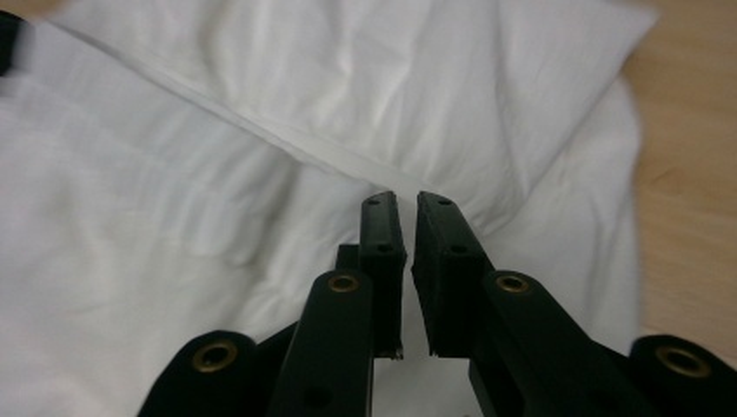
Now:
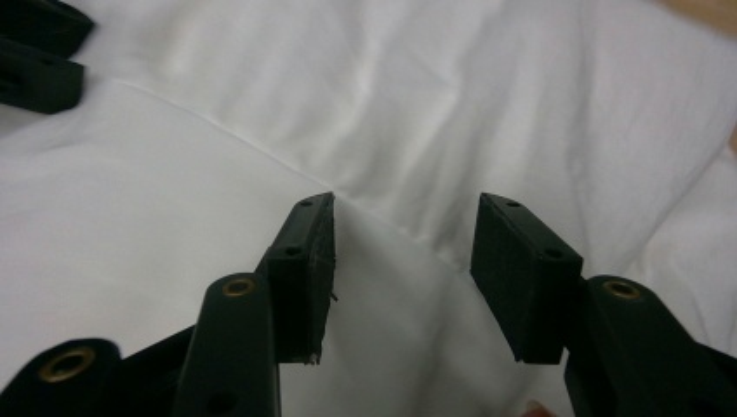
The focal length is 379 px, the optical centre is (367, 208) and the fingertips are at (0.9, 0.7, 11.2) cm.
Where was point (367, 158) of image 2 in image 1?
[351, 120]
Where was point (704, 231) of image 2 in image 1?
[605, 146]
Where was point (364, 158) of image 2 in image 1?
[349, 120]
